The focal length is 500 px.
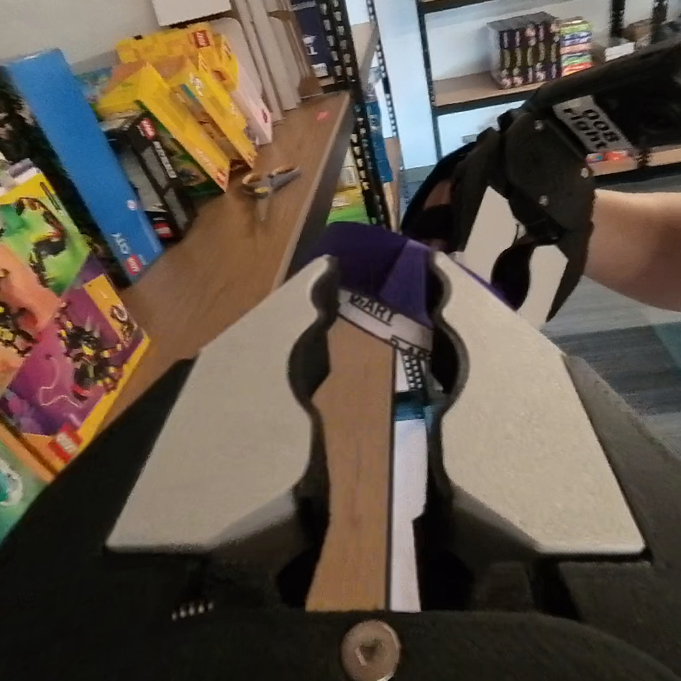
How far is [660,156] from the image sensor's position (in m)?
2.662

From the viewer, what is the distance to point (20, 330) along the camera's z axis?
0.325 metres

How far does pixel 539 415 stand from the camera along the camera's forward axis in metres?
0.080

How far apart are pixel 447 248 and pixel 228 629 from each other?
0.200 metres

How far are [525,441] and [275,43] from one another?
97.2 cm

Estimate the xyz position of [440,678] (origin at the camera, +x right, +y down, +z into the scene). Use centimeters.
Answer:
(1.0, 3.2, 5.0)

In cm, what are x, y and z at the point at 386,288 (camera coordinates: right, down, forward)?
(1.7, -1.9, 17.2)

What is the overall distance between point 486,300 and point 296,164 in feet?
2.314

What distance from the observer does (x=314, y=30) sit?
1176 millimetres

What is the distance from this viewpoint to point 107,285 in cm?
40.6

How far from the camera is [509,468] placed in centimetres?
7.3

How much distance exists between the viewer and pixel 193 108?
65.2 centimetres

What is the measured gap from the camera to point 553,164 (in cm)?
25.5

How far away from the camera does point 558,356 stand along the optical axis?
9.2 cm

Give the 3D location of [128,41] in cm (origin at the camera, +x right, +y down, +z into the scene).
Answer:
(-29.1, -41.9, 69.6)

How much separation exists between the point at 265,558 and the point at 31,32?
0.853m
